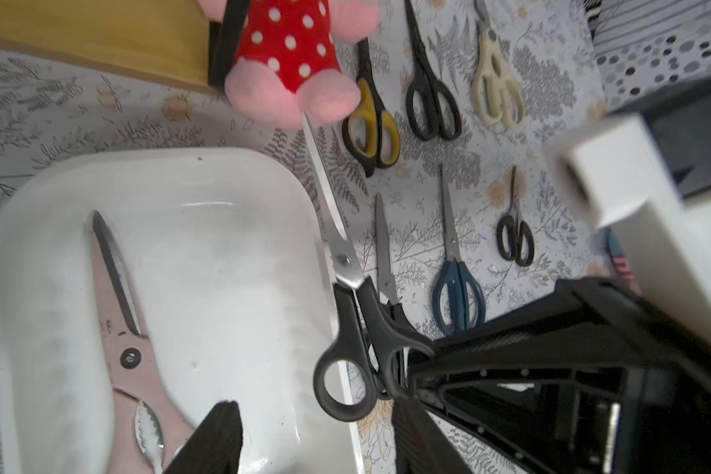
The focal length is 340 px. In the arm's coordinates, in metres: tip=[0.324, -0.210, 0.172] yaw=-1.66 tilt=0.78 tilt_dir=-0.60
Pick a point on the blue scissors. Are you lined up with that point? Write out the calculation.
Blue scissors: pixel (455, 279)
Spot straight below the gripper: (213, 343)
Error right in the image ≈ 0.236 m
Error up in the image ≈ 0.044 m
Image right, in the arm's axes = (cos(yaw), sin(yaw)) = (cos(-1.66), sin(-1.66)) = (-0.089, -0.996)
Image up, in the arm's axes = (-sin(yaw), cos(yaw)) = (0.996, -0.089)
Move = error right × image right + error up × image up = 0.236 × (-0.089, -0.996) + 0.044 × (0.996, -0.089) = (0.023, -0.239) m
Goal = tip + move = (0.324, -0.210) + (0.023, -0.239) = (0.347, -0.449) m
Distance to move = √(0.023² + (-0.239)²) = 0.240 m
Lined up (within 0.02 m)? 0.240 ≥ 0.02, so no
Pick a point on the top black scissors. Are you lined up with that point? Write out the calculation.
Top black scissors: pixel (426, 85)
Spot straight below the gripper: (213, 343)
Error right in the image ≈ 0.213 m
Error up in the image ≈ 0.242 m
Image right, in the arm's axes = (cos(yaw), sin(yaw)) = (cos(-1.66), sin(-1.66)) = (-0.089, -0.996)
Image up, in the arm's axes = (-sin(yaw), cos(yaw)) = (0.996, -0.089)
Move = error right × image right + error up × image up = 0.213 × (-0.089, -0.996) + 0.242 × (0.996, -0.089) = (0.222, -0.234) m
Goal = tip + move = (0.324, -0.210) + (0.222, -0.234) = (0.546, -0.444) m
Distance to move = √(0.222² + (-0.234)²) = 0.323 m
Lined up (within 0.02 m)? 0.323 ≥ 0.02, so no
